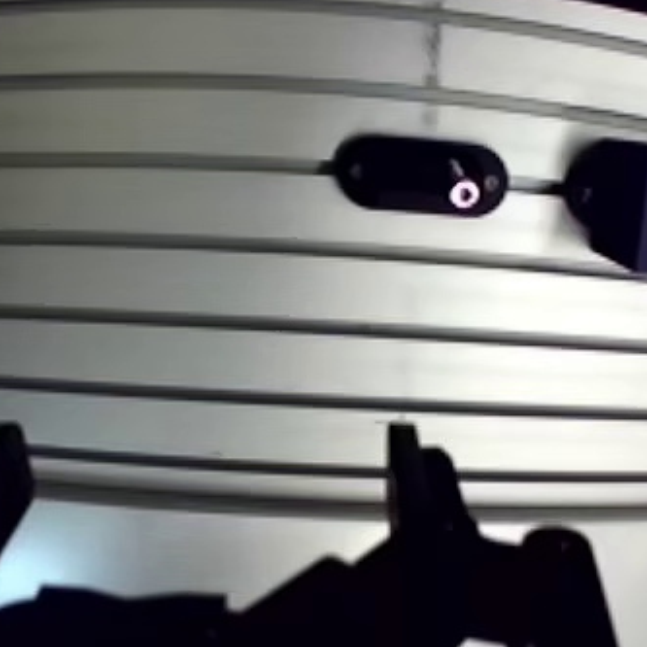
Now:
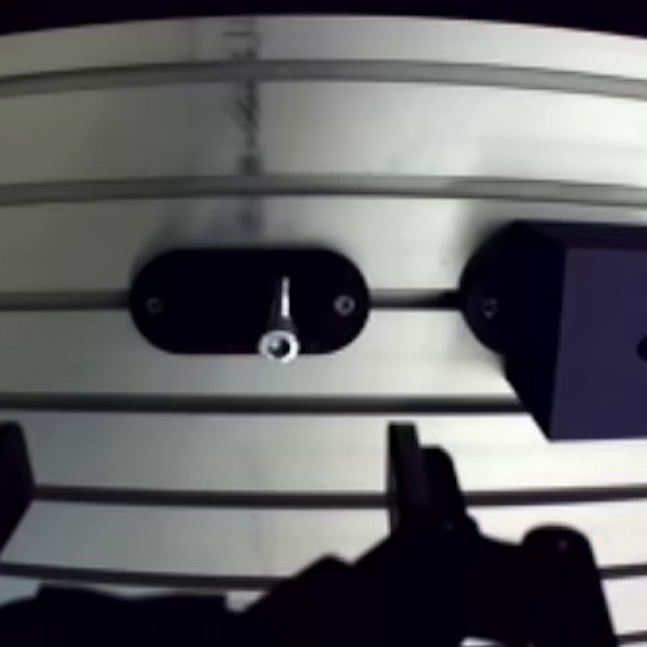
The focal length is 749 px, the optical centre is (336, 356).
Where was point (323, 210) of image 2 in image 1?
[478, 118]
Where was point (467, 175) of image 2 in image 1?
[573, 105]
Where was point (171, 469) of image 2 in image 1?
[345, 303]
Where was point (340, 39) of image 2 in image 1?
[497, 3]
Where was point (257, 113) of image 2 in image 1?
[439, 46]
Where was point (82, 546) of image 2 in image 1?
[258, 370]
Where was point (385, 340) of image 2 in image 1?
[513, 214]
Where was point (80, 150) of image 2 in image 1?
[306, 56]
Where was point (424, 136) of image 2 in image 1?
[547, 75]
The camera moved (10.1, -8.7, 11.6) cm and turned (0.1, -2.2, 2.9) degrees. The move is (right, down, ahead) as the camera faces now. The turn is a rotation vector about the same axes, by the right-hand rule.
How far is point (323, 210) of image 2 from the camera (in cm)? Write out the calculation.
In image 1: (478, 118)
Lens distortion: too large to triangulate
Depth ≈ 31.6 cm
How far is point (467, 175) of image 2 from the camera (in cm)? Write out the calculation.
In image 1: (573, 105)
Lens distortion: too large to triangulate
Depth ≈ 31.2 cm
